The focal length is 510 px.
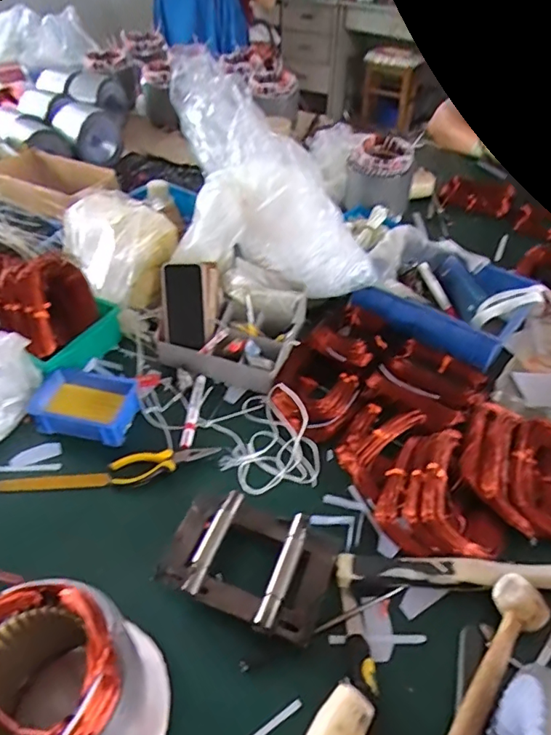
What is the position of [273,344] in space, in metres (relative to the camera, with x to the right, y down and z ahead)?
(-0.003, -0.037, 0.828)

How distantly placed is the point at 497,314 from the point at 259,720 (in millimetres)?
714

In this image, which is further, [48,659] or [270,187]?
[270,187]

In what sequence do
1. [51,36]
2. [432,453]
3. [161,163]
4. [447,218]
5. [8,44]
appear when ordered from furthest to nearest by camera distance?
1. [51,36]
2. [8,44]
3. [161,163]
4. [447,218]
5. [432,453]

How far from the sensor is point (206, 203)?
86.2 cm

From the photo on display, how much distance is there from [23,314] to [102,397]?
0.186 m

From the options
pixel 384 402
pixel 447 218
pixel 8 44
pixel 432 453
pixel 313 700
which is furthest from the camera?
pixel 8 44

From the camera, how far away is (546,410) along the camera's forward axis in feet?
2.663

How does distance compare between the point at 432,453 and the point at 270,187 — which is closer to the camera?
the point at 432,453

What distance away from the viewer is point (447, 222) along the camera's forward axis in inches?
49.23

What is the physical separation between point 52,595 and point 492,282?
0.901 m

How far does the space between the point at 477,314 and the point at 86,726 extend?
0.811 meters

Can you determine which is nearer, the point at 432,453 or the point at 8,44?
the point at 432,453

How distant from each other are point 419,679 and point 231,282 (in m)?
0.613

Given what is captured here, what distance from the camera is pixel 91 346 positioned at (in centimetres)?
86.2

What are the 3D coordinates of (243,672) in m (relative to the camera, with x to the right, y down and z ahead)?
(-0.035, 0.339, 0.566)

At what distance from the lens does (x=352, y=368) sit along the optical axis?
837 millimetres

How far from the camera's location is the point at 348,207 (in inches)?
47.19

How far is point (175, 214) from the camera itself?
1.040 metres

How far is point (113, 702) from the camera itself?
1.379ft

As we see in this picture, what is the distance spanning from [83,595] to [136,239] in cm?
60.7

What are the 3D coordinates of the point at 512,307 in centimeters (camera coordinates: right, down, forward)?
(41.8, -10.6, 89.4)

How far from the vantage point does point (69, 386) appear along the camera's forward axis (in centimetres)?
81.5
